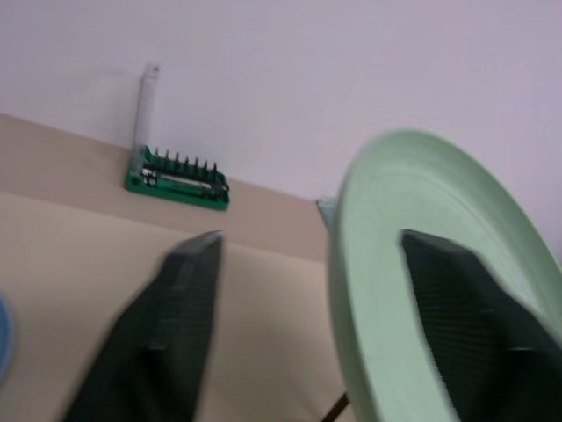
- Under 20 cm from the camera, the green-and-black tool holder seen at 180,179?
- Nope
- Under 23 cm from the camera, the spot at 135,200?
- Nope
- Under 9 cm from the camera, the spot at 453,164?
- Nope
- Under 30 cm from the camera, the spot at 321,195?
- Nope
- Under 6 cm from the camera, the spot at 443,243?
- Nope
- Under 100 cm from the camera, the spot at 153,57?
- Yep
